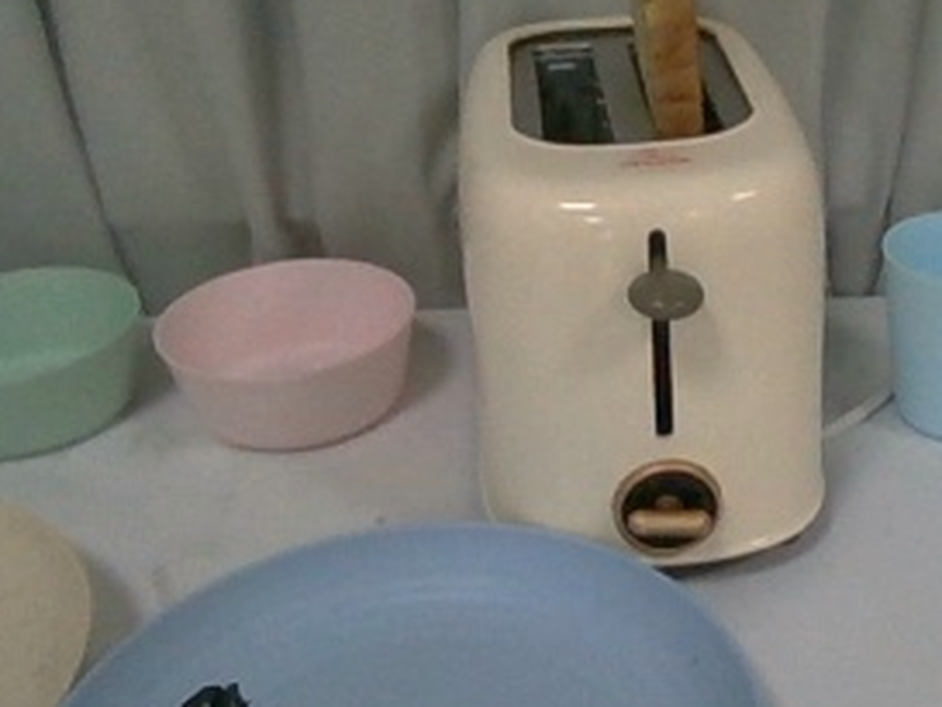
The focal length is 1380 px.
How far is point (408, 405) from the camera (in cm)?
64.1
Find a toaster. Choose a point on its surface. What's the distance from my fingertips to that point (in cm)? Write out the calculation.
Where the fingertips would meet: at (747, 694), depth: about 10.0 cm
Toaster: at (643, 274), depth: about 45.8 cm
Ahead = object depth - fingertip depth = 45.8 - 10.0 = 35.8 cm
Right of the fingertips: about -0.7 cm
Down from the fingertips: about -6.0 cm
Distance = sqrt(ahead^2 + right^2 + down^2) = sqrt(35.8^2 + (-0.7)^2 + (-6.0)^2) = 36.3 cm
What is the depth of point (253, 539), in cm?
55.6
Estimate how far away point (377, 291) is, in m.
0.662
